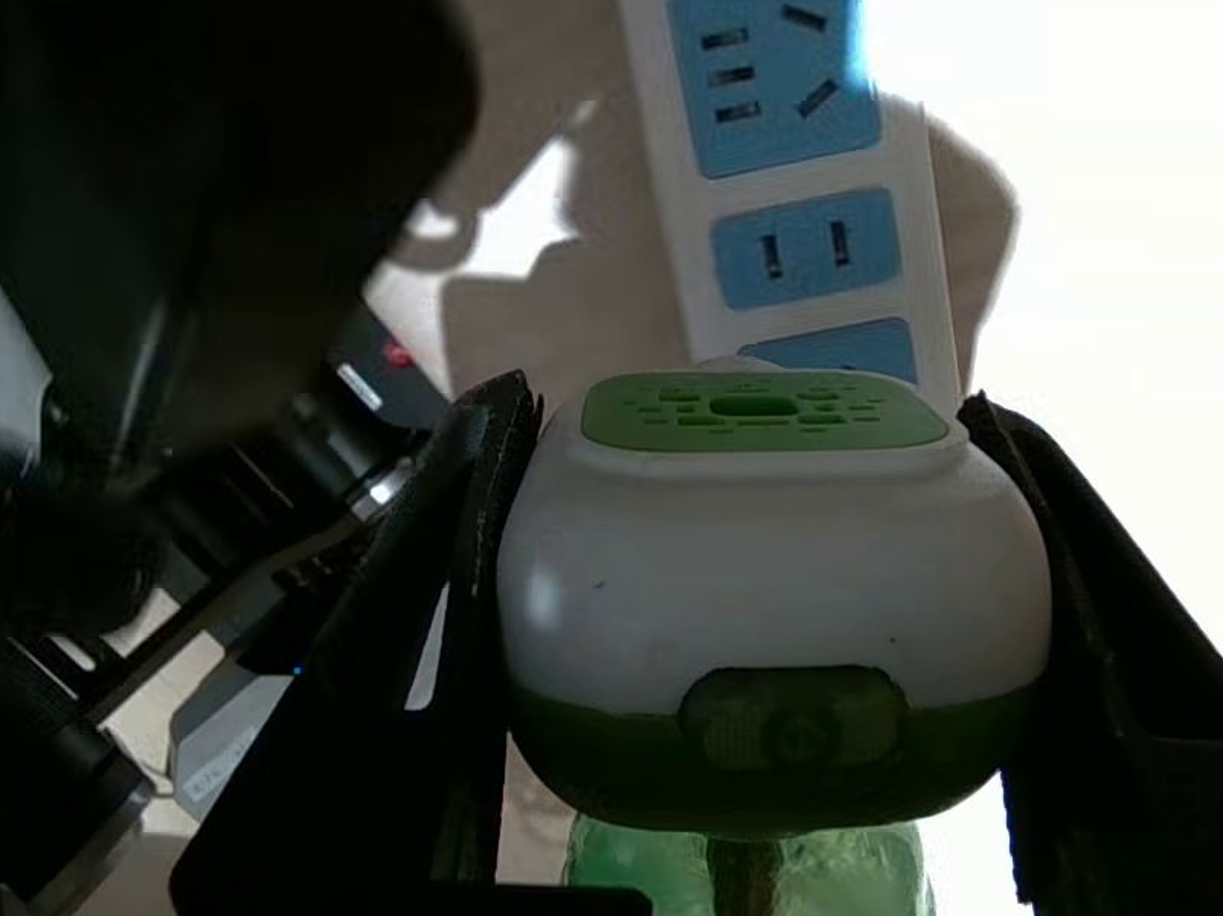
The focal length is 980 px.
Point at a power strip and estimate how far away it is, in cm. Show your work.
Pixel: (786, 151)
Endpoints: (656, 181), (927, 128)
Apparent size = sqrt((927 - 656)**2 + (181 - 128)**2) = 276 px
Physical size ~ 5.6 cm
Depth = focal length * physical size / apparent size = 980 * 5.6 / 276 = 19.9 cm
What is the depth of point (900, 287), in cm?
20.7
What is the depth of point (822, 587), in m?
0.08
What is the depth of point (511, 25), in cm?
19.8
